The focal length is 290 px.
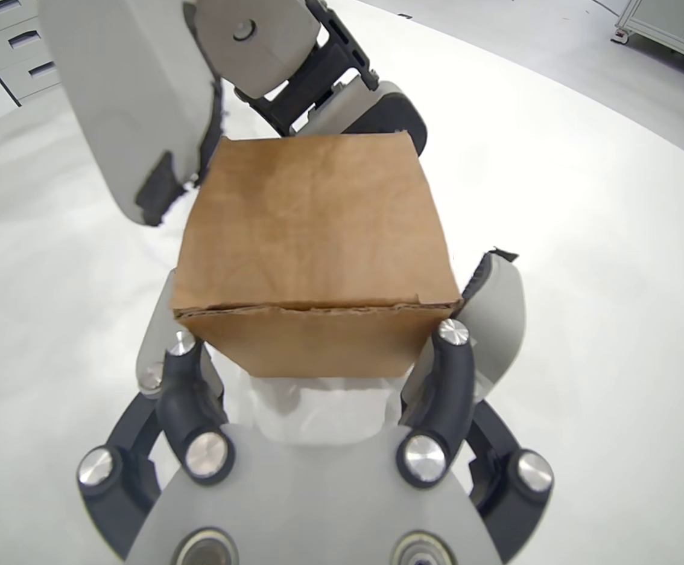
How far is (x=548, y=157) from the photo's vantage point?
0.765 ft

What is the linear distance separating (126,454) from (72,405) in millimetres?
127

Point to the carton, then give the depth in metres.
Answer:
[313,221], 0.088 metres

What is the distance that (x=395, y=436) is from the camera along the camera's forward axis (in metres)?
0.065

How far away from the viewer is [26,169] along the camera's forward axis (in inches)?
8.85

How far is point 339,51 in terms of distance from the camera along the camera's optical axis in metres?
0.110

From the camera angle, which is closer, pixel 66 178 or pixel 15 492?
pixel 15 492

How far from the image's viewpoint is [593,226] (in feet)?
0.667

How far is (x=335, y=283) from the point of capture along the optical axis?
0.080m

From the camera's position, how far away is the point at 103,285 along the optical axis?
17.8 centimetres

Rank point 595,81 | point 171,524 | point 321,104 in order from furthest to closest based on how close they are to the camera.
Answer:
point 595,81
point 321,104
point 171,524

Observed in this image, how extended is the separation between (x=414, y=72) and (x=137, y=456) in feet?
1.213

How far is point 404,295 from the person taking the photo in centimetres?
7.9

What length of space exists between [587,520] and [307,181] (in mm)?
193

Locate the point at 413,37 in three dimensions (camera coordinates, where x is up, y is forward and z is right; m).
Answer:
(0.298, 0.330, 0.087)

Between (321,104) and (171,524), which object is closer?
(171,524)

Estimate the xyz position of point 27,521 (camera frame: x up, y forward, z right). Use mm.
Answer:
(-119, 122, -154)

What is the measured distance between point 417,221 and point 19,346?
241 mm
